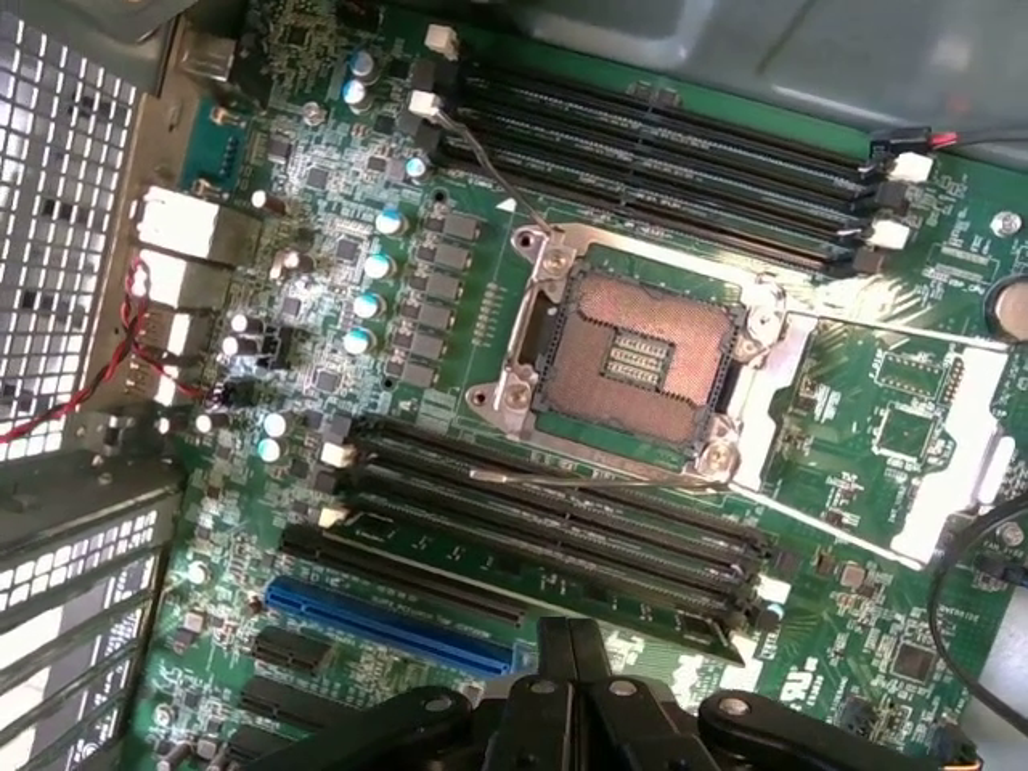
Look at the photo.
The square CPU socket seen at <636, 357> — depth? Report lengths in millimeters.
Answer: 215
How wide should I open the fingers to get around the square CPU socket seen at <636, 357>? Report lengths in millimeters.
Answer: 59
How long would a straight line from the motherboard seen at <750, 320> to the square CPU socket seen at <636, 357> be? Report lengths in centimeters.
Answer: 3.9
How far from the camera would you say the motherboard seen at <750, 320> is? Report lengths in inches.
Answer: 8.1
